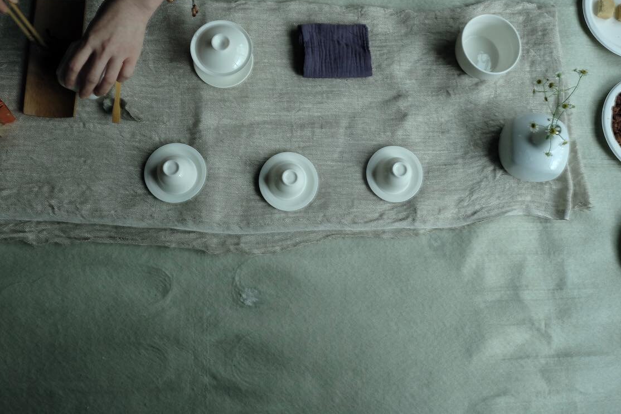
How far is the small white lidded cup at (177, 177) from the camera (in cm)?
83.0
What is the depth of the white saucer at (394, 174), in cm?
91.0
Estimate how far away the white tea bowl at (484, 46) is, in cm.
98.6
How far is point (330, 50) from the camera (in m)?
0.94
